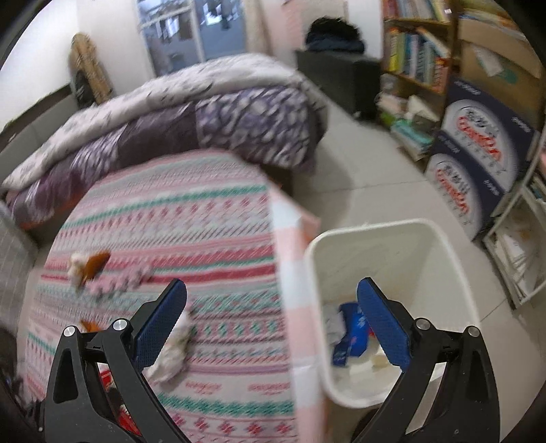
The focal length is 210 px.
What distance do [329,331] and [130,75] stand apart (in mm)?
3017

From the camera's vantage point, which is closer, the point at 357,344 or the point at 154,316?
the point at 154,316

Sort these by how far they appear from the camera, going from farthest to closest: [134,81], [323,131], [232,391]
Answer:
[134,81], [323,131], [232,391]

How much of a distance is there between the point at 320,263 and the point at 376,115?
112.7 centimetres

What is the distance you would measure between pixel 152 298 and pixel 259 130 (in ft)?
1.343

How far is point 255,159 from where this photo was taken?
51.1 cm

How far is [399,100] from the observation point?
76.4cm

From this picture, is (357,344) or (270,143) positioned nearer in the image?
(357,344)

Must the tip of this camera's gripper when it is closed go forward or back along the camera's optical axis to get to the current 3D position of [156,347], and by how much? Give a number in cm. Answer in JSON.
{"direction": "back", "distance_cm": 6.2}

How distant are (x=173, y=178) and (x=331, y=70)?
1306 millimetres

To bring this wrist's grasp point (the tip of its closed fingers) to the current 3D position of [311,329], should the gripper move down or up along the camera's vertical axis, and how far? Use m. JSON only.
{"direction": "down", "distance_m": 0.074}

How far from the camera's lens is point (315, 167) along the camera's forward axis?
54.8cm

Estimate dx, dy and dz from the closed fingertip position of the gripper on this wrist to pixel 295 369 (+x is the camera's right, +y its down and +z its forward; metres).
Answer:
(0.021, 0.109, 0.041)

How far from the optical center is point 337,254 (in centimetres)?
29.0

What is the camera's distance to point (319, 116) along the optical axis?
541mm

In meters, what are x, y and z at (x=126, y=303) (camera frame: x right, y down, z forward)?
(-0.206, 0.114, 0.228)

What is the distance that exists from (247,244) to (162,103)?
51.1 centimetres

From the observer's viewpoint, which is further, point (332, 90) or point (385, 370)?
point (332, 90)

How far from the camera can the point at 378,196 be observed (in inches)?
26.46

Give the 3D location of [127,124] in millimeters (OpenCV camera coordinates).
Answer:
(-456, -306, 487)

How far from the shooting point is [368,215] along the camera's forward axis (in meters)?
0.622

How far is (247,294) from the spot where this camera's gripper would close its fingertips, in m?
0.114

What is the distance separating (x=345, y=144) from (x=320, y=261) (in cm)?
79.7

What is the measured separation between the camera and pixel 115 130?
487mm

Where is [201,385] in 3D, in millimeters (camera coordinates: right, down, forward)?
(-76, 172, 163)

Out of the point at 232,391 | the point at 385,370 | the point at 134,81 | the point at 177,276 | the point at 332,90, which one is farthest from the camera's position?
the point at 134,81

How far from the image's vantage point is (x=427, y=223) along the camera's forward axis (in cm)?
26.1
